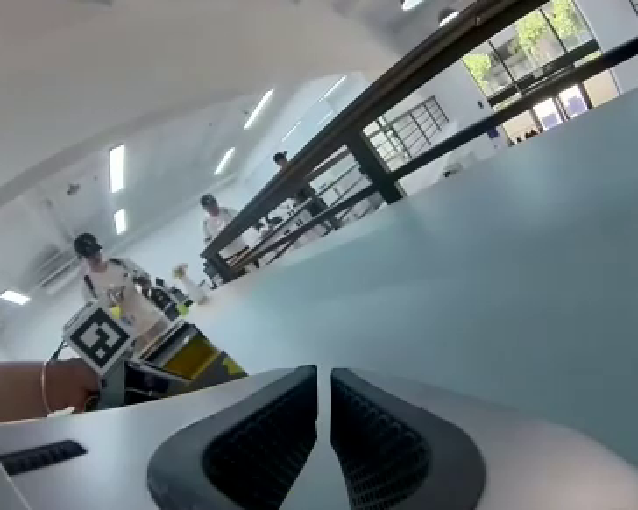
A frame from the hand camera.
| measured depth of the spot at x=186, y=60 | 1.97 meters |
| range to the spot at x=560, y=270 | 0.15 meters |
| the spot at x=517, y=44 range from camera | 4.04 meters |
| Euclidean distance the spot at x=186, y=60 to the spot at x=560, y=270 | 2.93 meters |
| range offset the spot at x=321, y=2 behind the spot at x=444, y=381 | 3.12 meters |
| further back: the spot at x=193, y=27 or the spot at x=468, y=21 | the spot at x=193, y=27 |
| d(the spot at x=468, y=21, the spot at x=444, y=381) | 0.61 meters |
